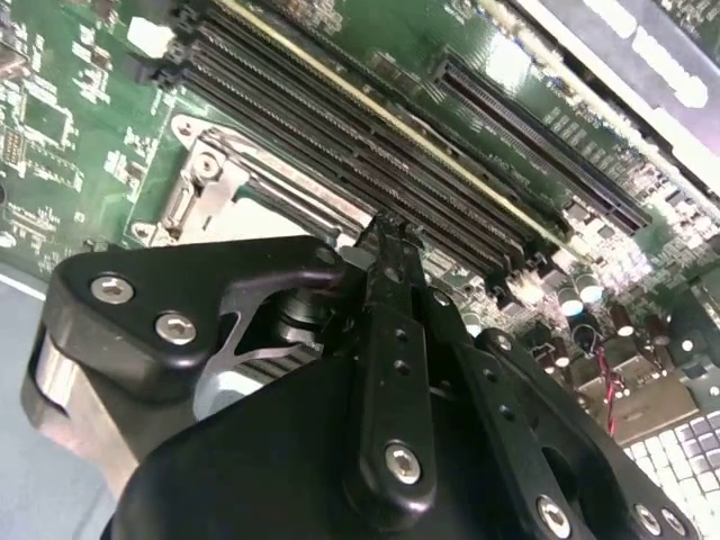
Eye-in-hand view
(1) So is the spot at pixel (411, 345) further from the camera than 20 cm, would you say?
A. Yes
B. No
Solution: B
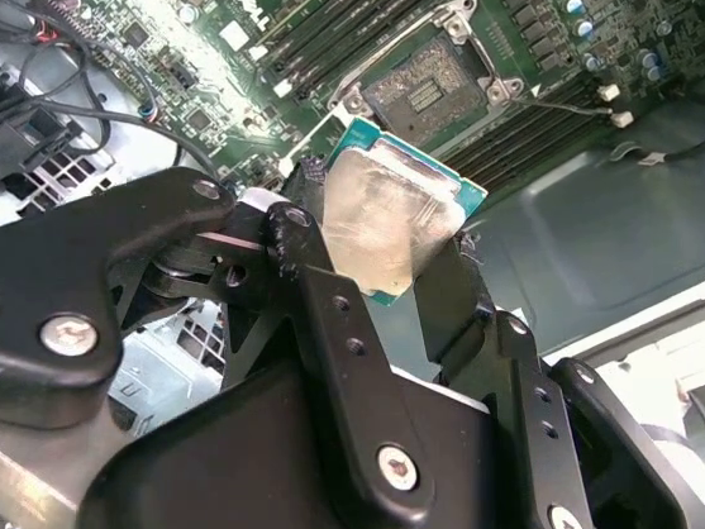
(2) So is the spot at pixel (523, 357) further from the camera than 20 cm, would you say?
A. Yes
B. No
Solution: B
